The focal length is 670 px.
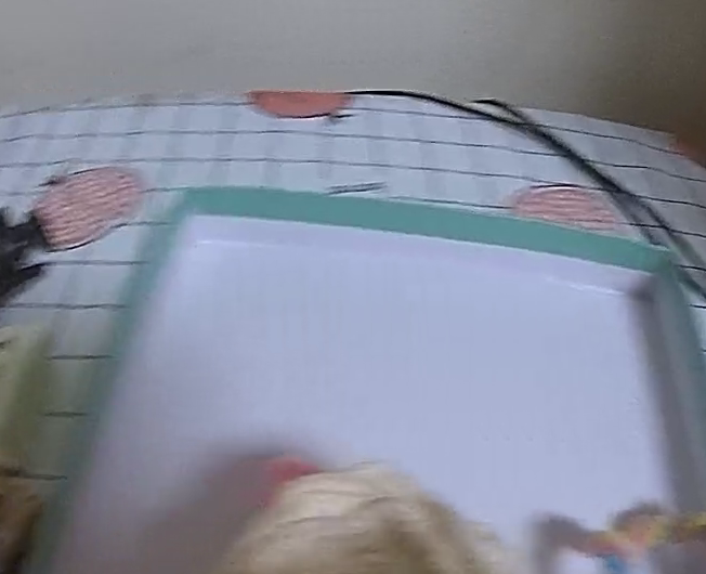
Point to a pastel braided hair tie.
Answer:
[682, 573]

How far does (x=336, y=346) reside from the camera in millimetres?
269

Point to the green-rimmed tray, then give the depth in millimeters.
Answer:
(392, 214), 301 millimeters

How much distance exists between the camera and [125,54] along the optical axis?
1.448 ft

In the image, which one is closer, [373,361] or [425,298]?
[373,361]

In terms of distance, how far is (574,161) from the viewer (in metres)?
0.387

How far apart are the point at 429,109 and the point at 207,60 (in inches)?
6.29

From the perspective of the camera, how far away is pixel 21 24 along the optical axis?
416 millimetres

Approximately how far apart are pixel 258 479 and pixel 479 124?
0.900ft

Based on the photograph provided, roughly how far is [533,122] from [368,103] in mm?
104

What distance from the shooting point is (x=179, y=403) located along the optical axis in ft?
0.804

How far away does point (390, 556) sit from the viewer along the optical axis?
0.523ft

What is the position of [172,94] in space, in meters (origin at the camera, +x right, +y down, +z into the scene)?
(-0.113, -0.128, 0.412)

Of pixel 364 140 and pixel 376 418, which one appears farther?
pixel 364 140

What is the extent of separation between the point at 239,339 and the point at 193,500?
74mm

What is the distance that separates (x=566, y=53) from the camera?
437 millimetres

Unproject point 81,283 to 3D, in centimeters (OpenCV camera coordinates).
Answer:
(-12.5, -0.4, 29.2)

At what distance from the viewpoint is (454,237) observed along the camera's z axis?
0.304 meters

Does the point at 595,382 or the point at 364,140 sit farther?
the point at 364,140
